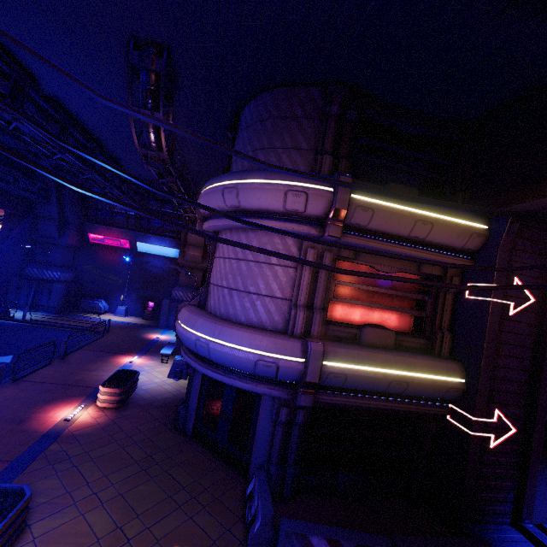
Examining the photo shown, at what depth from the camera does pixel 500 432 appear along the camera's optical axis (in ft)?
26.7

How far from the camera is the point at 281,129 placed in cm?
873

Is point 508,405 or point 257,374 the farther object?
point 508,405

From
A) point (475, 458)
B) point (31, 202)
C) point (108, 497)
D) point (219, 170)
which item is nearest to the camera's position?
point (108, 497)

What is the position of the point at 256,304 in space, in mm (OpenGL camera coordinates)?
(-518, -970, -8508)

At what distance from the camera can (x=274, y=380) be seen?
7.74 meters

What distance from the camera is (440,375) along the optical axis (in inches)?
317

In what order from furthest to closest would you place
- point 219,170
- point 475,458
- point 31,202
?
point 31,202, point 219,170, point 475,458

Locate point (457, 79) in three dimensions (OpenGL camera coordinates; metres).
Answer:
(5.20, 5.48, -7.71)

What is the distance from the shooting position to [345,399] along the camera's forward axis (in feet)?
25.9

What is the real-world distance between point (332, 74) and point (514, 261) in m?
7.94

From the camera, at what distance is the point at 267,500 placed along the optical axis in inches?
264

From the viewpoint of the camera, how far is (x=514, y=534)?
7.86m

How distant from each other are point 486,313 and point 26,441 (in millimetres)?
14412

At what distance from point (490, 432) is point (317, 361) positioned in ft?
19.0

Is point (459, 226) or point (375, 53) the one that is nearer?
point (375, 53)

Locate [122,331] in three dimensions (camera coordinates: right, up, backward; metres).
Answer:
(-12.52, -4.79, -22.70)

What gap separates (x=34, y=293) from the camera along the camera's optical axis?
2416cm

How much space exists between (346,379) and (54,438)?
9.42m

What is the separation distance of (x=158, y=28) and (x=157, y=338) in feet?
65.4

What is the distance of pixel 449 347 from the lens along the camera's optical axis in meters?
8.81

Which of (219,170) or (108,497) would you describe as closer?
(108,497)

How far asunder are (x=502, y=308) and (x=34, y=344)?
23.6m
